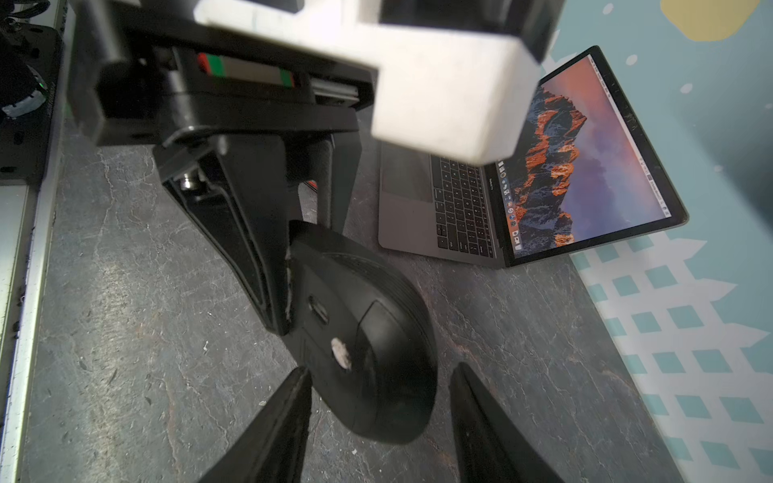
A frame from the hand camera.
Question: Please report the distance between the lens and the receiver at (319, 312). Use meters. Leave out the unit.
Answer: 0.097

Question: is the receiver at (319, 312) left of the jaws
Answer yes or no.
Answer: yes

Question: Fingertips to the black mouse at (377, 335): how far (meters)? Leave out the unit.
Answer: 0.028

